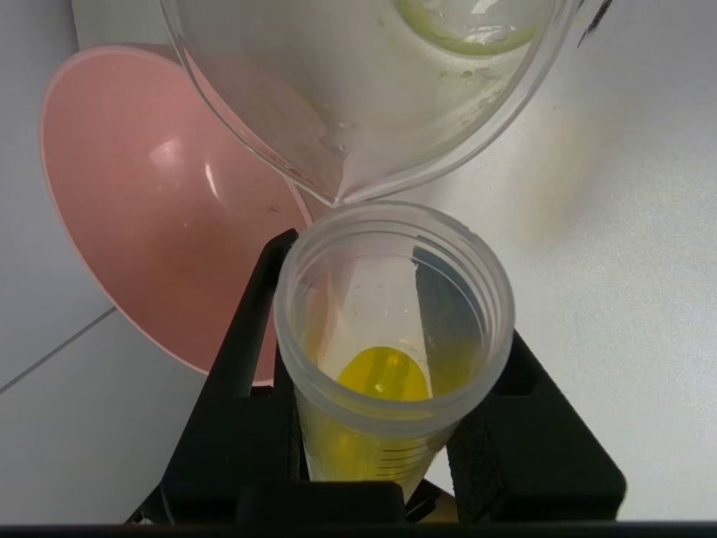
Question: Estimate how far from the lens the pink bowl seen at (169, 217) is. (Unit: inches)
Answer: 10 in

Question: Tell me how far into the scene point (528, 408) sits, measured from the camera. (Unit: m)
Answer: 0.08 m

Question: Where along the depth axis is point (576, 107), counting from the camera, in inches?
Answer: 7 in

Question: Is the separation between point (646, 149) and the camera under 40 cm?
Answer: yes

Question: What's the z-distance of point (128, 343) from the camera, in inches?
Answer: 17 in

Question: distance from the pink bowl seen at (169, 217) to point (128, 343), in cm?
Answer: 22 cm

